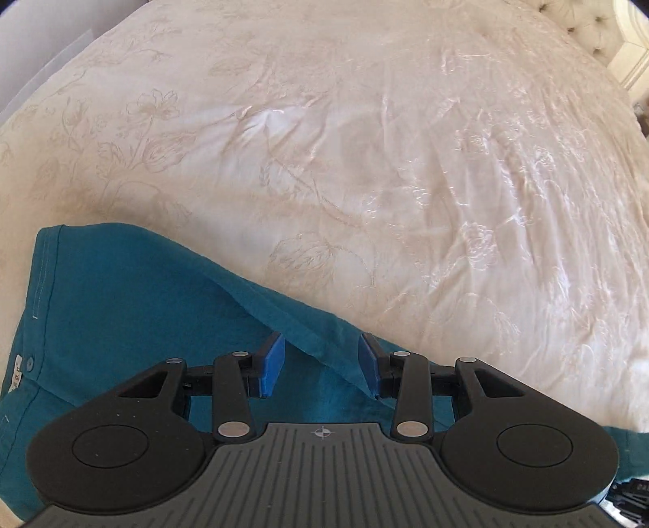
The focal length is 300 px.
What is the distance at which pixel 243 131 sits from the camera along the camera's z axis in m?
0.279

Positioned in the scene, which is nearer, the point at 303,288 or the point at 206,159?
the point at 303,288

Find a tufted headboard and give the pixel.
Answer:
(591,33)

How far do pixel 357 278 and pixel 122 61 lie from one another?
1.561 feet

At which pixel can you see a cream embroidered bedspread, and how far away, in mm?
[365,162], 292 mm

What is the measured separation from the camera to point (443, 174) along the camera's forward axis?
0.304 m

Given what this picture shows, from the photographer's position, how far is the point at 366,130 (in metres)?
0.310

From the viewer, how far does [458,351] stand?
239 millimetres

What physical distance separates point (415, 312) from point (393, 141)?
0.628 feet

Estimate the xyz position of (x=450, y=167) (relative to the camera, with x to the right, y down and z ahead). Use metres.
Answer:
(0.149, -0.122, 0.310)

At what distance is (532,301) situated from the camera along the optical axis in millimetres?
267

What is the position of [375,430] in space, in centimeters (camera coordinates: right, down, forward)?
(1.2, 3.5, 6.1)

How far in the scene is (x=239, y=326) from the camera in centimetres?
20.6

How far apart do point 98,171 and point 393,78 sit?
1.308 ft

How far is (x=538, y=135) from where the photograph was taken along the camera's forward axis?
39.1 cm

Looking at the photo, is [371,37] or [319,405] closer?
[319,405]

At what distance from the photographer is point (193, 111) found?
281 millimetres

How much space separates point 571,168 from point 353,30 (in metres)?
0.459

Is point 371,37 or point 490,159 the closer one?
point 490,159
